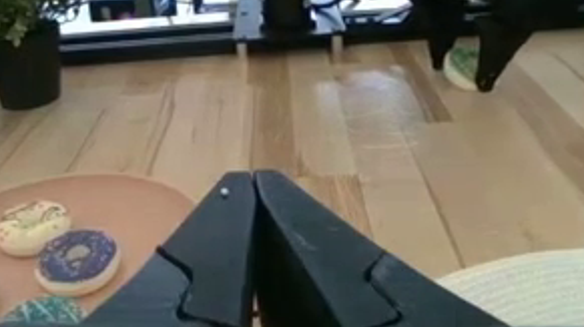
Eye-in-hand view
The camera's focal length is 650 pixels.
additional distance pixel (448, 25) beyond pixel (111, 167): 118 mm
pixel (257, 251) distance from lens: 85 mm
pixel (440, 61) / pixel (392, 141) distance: 164 mm
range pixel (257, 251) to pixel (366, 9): 743 mm
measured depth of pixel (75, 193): 451 mm
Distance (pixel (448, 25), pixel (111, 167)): 351 mm
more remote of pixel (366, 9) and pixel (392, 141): Pixel (366, 9)
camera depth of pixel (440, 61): 669 mm
